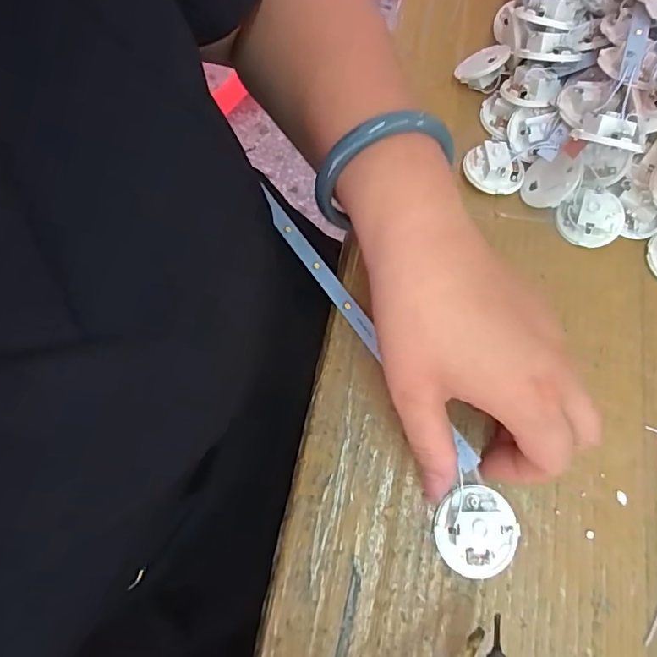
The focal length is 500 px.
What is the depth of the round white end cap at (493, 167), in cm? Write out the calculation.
Edge pixels: (462, 167), (524, 168)
Real size ~ 3.8 cm
Apparent size = sqrt((524 - 462)**2 + (168 - 167)**2) = 62 px
Depth = focal length * real size / apparent size = 500 * 3.8 / 62 = 30.6 cm
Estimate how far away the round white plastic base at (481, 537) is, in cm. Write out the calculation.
Edge pixels: (476, 483), (476, 580)
Real size ~ 4.5 cm
Apparent size = 580 - 483 = 97 px
Depth = focal length * real size / apparent size = 500 * 4.5 / 97 = 23.2 cm
